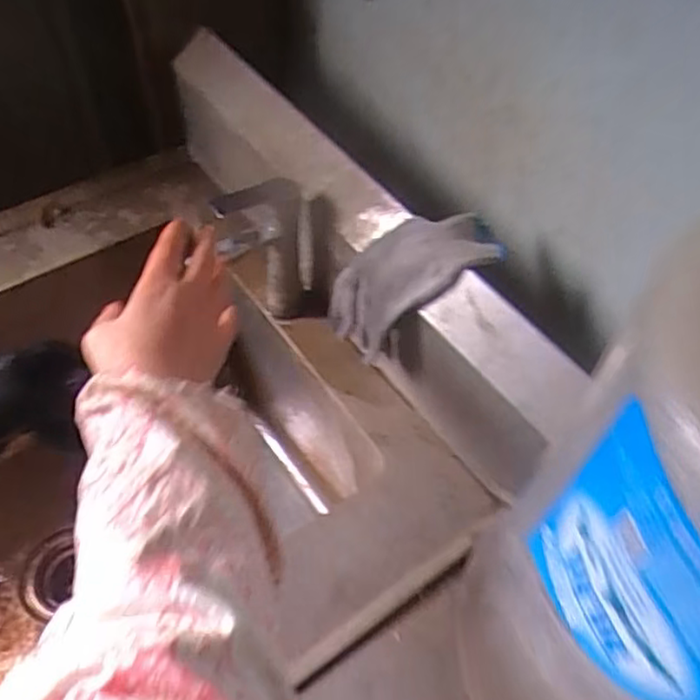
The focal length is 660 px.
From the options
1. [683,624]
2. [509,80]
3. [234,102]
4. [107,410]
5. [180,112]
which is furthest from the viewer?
[180,112]

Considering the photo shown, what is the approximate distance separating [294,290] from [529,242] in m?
0.237

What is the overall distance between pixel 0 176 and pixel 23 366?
785 mm

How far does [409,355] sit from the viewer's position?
0.610m

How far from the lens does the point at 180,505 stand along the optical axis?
0.319 metres

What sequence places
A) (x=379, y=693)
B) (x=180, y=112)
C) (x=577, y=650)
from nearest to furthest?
(x=577, y=650) < (x=379, y=693) < (x=180, y=112)

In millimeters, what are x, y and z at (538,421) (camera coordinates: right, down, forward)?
(136, 52, 476)

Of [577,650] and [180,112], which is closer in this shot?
[577,650]

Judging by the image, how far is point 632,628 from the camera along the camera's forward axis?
0.836ft

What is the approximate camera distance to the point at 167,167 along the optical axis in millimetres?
818

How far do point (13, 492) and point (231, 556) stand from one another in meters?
0.576

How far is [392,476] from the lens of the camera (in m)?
0.601

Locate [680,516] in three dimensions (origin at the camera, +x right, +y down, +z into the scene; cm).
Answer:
(10.5, 5.3, 20.8)

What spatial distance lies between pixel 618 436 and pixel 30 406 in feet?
1.448

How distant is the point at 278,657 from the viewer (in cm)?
28.5

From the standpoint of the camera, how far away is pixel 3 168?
3.732ft

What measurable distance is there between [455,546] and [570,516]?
10.58 inches

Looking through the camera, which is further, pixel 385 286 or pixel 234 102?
pixel 234 102

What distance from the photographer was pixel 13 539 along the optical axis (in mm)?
791

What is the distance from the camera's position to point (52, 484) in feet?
2.528

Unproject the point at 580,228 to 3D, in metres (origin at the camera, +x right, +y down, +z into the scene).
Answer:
(0.193, -0.102, 0.550)

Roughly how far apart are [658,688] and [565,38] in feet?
1.342

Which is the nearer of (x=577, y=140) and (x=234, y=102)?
(x=577, y=140)
